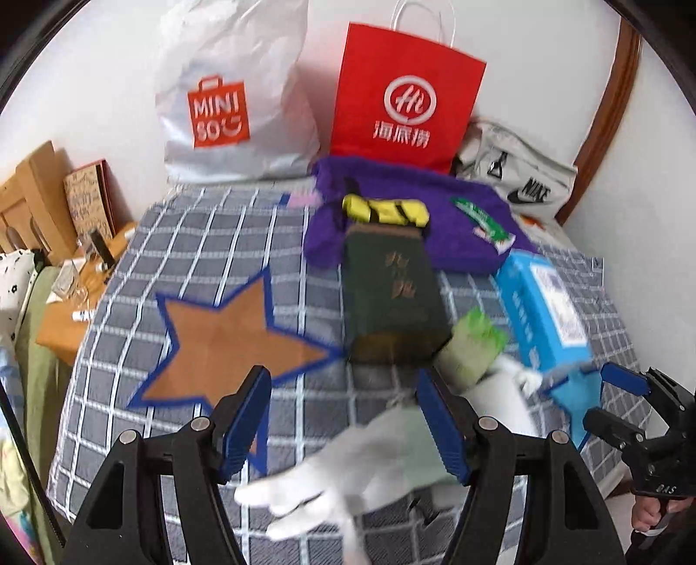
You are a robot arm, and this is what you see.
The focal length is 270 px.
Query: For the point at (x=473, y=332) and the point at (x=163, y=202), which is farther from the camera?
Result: the point at (x=163, y=202)
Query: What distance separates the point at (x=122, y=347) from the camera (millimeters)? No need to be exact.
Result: 187 mm
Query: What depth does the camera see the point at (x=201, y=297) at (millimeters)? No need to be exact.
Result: 242 mm
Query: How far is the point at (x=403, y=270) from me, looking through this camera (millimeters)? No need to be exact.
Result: 222 mm
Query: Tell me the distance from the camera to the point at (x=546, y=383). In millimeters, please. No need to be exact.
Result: 245 mm
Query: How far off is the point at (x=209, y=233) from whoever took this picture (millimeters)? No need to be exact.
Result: 295 mm
